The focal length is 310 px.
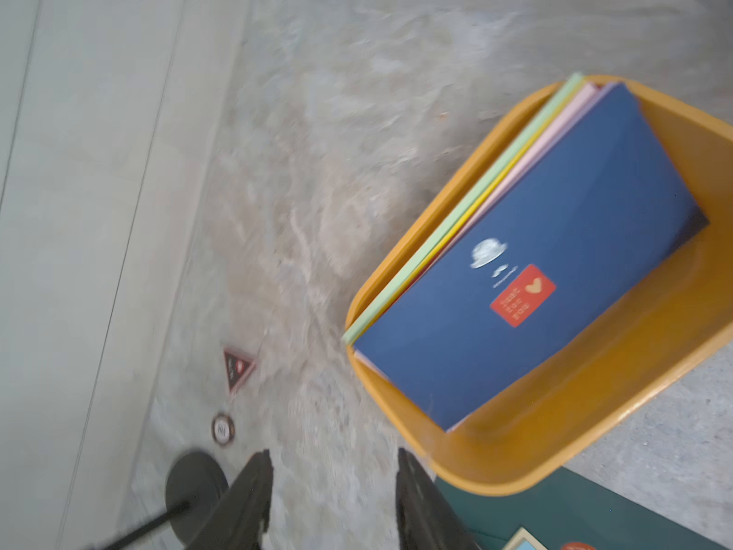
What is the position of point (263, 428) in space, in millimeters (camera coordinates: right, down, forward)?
(-122, 169, 345)

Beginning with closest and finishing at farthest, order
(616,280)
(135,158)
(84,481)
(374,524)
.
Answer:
1. (616,280)
2. (374,524)
3. (135,158)
4. (84,481)

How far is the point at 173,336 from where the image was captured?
41.9 centimetres

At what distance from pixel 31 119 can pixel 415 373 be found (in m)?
0.41

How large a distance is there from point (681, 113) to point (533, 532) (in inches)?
10.81

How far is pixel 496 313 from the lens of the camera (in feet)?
0.74

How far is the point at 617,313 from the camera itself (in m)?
0.23

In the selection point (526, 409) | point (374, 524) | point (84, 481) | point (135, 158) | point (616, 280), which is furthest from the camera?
point (84, 481)

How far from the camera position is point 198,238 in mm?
415

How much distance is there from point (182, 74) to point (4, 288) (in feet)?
0.97

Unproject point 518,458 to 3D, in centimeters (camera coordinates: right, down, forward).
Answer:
(10.2, 11.7, 21.6)

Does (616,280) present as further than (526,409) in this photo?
No

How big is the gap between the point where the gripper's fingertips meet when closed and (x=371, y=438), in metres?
0.23

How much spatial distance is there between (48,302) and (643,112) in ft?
1.79

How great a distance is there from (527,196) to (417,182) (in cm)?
12.2

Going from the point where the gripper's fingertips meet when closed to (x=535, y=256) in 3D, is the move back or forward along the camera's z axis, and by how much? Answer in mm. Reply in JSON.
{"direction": "forward", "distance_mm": 120}

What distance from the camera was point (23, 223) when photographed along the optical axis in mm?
281

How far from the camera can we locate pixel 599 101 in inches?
7.35

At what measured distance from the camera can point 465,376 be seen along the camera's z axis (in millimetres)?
240

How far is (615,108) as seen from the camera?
0.19 m

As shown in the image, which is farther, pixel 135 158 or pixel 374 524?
pixel 135 158

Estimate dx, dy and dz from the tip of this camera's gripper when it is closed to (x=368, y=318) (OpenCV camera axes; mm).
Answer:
(10, -23, 134)

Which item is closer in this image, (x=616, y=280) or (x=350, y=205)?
(x=616, y=280)

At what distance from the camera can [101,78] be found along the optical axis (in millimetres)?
303

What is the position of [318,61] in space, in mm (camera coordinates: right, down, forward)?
(-58, -232, 361)

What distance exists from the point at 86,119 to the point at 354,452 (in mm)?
428

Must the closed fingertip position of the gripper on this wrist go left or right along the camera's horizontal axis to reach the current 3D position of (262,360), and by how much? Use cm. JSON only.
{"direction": "left", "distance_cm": 11.6}
